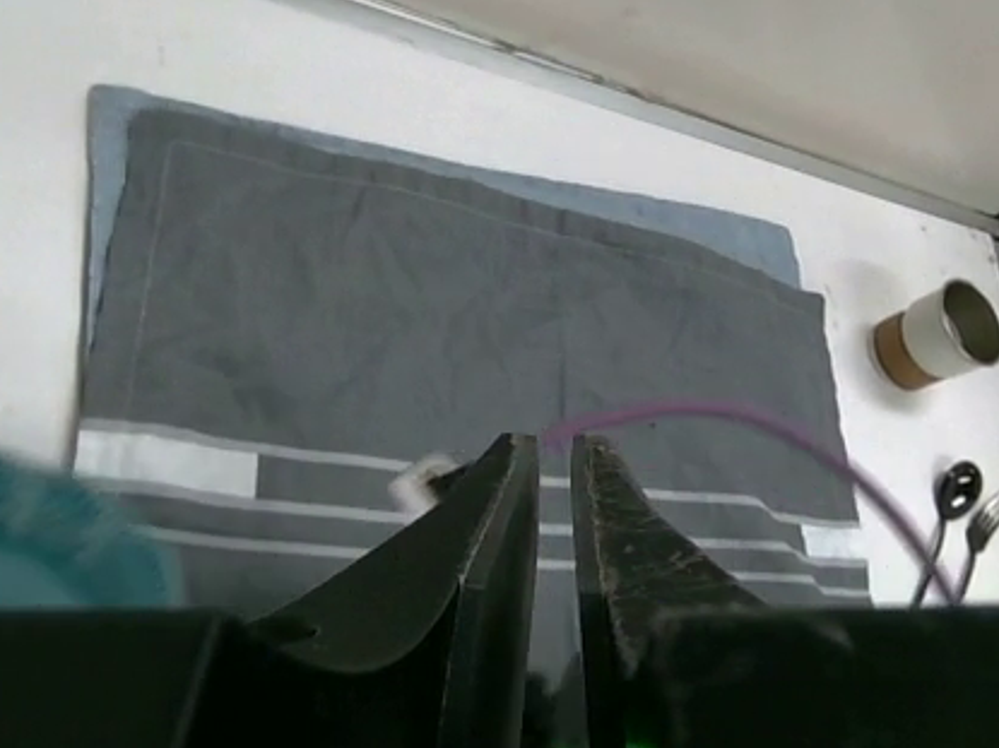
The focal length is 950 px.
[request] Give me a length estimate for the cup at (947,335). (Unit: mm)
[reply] 103 mm
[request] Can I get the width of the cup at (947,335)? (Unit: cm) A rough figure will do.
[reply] 7 cm
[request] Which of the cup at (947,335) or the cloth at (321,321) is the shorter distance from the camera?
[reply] The cloth
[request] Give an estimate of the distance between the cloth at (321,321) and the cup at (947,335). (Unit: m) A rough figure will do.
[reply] 0.49 m
